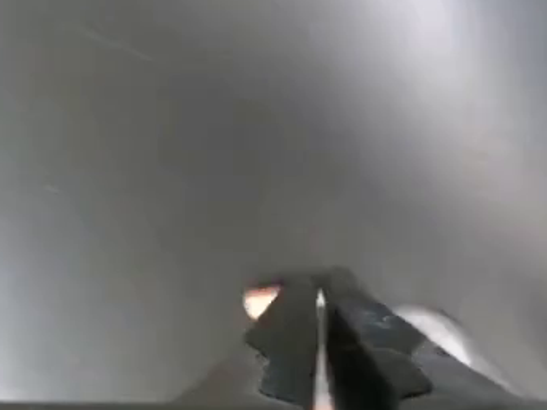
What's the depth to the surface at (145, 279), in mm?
234 mm.
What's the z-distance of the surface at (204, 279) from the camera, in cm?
23.2 cm.
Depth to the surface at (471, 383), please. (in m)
0.063 m.
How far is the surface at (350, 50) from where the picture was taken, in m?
0.207 m.
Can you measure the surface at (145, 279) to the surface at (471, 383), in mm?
191 mm.
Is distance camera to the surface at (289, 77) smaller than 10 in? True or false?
True.
